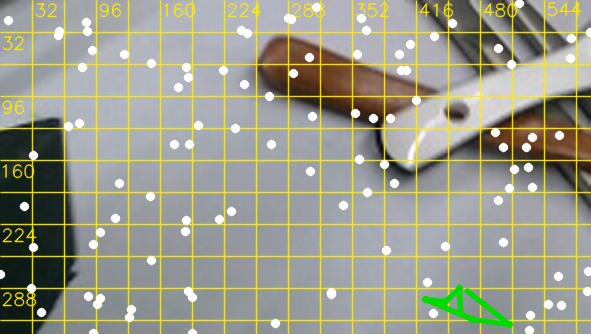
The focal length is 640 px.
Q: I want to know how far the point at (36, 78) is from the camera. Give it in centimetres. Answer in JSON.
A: {"value_cm": 17.5}
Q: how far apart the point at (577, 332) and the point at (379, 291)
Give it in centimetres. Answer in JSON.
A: {"value_cm": 4.5}
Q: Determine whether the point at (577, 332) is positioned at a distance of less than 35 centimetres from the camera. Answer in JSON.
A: {"value": true}
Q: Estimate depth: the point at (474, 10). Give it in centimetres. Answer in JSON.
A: {"value_cm": 19.8}
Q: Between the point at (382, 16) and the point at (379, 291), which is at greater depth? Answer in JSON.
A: {"value": "point at (382, 16)"}
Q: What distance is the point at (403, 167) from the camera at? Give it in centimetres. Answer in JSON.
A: {"value_cm": 15.9}
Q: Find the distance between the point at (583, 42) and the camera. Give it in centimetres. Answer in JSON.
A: {"value_cm": 18.1}
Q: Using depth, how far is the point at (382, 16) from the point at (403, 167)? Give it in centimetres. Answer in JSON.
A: {"value_cm": 6.3}
